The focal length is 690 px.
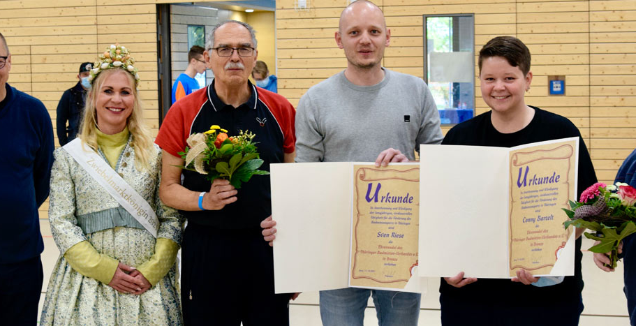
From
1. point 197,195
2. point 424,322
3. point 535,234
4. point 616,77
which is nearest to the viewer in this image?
point 535,234

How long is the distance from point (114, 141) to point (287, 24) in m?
6.67

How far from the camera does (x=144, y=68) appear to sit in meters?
9.53

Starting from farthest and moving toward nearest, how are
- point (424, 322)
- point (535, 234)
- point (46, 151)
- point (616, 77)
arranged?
1. point (616, 77)
2. point (424, 322)
3. point (46, 151)
4. point (535, 234)

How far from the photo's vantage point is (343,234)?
2.49 metres

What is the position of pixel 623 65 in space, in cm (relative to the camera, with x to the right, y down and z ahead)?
(375, -120, 840)

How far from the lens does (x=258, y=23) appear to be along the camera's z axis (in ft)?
45.7

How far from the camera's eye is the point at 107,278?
262 centimetres

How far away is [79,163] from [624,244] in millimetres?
1963

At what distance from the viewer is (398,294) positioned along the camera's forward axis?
2.66 m

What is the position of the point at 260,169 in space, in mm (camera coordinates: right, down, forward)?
(-223, 24, 2665)

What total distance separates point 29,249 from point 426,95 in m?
1.80

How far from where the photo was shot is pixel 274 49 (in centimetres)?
1433

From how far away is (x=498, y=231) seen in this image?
214 centimetres

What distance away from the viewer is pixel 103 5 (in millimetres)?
9690

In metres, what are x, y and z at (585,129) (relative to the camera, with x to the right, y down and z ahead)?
(3.35, -0.42, 8.57)

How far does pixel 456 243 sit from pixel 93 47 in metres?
8.58

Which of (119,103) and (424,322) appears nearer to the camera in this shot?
(119,103)

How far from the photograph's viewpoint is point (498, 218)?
2.15 metres

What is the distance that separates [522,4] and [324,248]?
6946 millimetres

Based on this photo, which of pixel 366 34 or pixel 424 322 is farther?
pixel 424 322

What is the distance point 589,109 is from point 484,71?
697 centimetres
